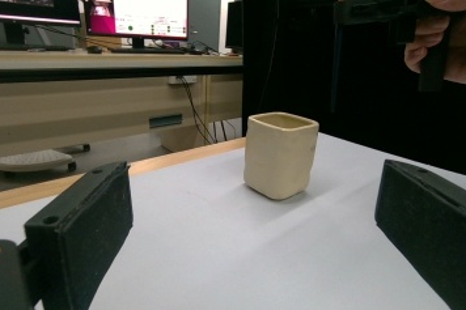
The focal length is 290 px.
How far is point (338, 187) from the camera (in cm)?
45.4
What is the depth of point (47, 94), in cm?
124.8
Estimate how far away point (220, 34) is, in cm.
366.1
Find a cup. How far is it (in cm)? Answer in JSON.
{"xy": [280, 135], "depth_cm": 36.3}
